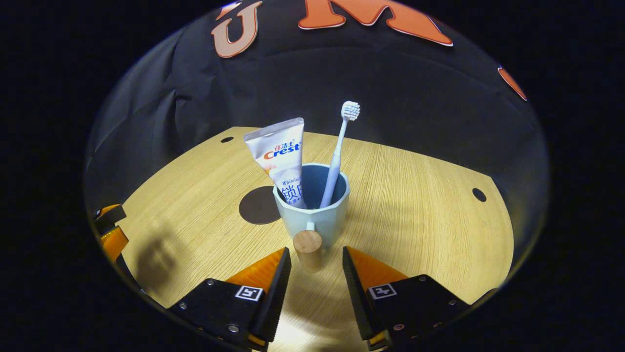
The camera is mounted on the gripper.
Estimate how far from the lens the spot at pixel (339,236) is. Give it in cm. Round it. That's 21 centimeters.
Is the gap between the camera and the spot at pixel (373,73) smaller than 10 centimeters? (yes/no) no
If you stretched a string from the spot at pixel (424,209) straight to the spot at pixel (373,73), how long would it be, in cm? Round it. Around 35 centimeters, point to point.
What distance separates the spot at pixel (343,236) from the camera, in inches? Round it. Depth: 8 inches.
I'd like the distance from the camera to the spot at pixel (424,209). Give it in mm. About 237 millimeters.
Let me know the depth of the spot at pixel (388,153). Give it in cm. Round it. The spot at pixel (388,153) sits about 40 centimeters away.
